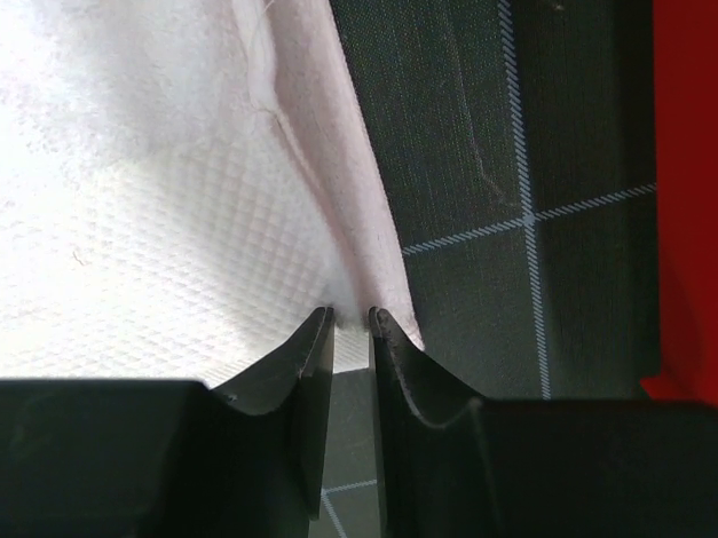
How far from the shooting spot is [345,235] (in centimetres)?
14.6

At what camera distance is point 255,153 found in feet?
0.44

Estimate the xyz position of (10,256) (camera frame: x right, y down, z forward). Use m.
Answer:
(-0.118, -0.004, 0.151)

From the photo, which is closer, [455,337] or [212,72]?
[212,72]

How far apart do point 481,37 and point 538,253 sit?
0.232 feet

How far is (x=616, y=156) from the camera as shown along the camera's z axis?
136 mm

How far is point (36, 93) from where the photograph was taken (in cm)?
12.6

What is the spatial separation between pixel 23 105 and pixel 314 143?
84 mm

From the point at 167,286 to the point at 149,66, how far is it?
0.232ft

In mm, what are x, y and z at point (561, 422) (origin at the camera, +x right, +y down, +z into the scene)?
(15, 11, 33)

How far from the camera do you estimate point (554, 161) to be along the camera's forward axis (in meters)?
0.14

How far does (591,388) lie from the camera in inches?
7.06

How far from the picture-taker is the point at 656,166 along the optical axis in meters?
0.13

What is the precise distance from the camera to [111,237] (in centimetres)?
14.8

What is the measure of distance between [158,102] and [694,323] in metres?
0.17

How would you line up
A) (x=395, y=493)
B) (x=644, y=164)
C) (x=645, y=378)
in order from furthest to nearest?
1. (x=645, y=378)
2. (x=644, y=164)
3. (x=395, y=493)

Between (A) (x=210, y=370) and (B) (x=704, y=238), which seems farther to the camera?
(A) (x=210, y=370)

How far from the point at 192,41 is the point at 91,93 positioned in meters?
0.04

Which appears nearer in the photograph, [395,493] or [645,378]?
[395,493]

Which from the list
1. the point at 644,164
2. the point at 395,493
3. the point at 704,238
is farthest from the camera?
the point at 644,164

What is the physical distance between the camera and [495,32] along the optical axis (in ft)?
0.39

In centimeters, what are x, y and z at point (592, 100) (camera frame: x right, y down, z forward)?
(6.7, -4.9, 12.8)

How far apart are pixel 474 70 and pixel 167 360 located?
147 mm
